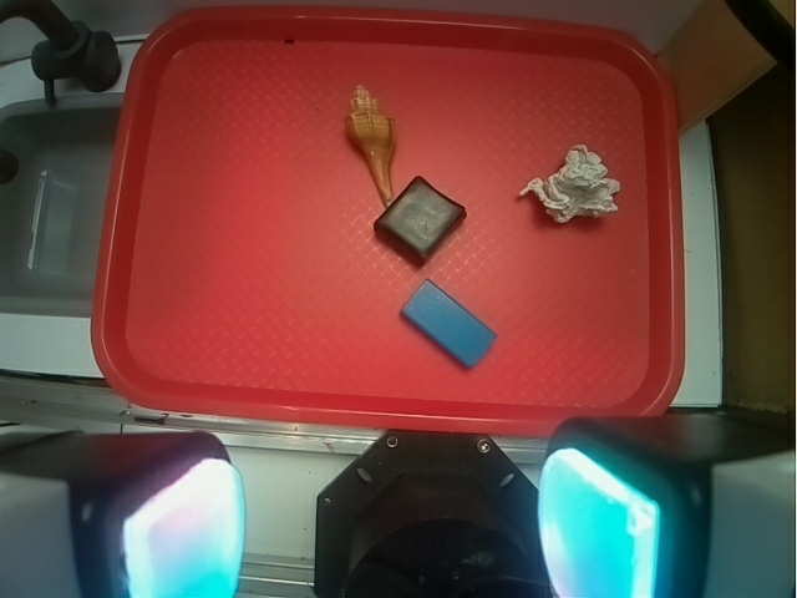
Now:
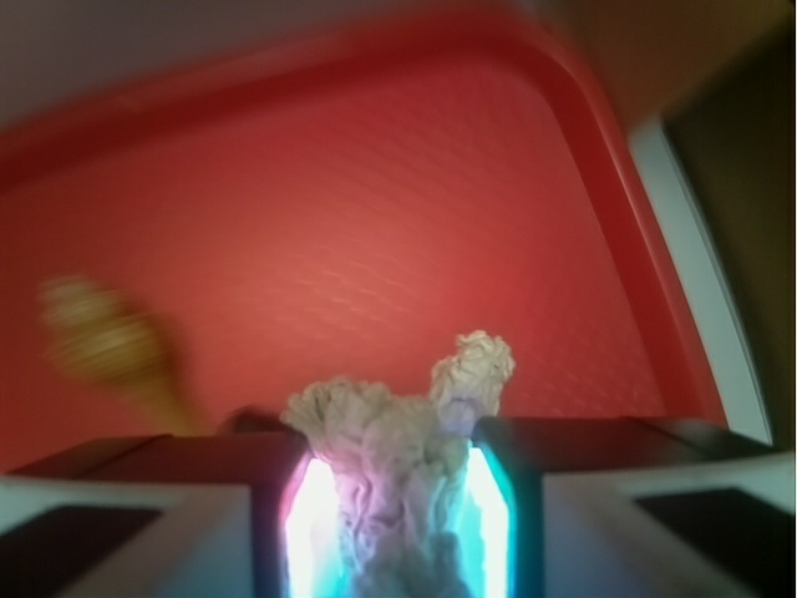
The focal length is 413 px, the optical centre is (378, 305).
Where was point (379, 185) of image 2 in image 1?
[520, 105]
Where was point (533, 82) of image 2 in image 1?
[630, 83]
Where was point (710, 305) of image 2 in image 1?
[697, 254]
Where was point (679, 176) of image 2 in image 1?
[705, 170]
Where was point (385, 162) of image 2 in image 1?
[528, 95]
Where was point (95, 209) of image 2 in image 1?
[371, 65]
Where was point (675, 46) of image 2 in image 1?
[710, 80]
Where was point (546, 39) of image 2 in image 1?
[644, 60]
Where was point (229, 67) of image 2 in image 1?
[467, 18]
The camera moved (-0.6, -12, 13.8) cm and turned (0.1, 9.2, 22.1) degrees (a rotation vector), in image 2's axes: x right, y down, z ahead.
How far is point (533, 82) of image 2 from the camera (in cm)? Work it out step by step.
Match in image 1: (630, 83)
Lens distortion: too large to triangulate
Depth: about 19.0 cm
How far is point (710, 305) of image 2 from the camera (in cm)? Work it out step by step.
Match in image 1: (697, 254)
Lens distortion: too large to triangulate
Depth: about 19.9 cm
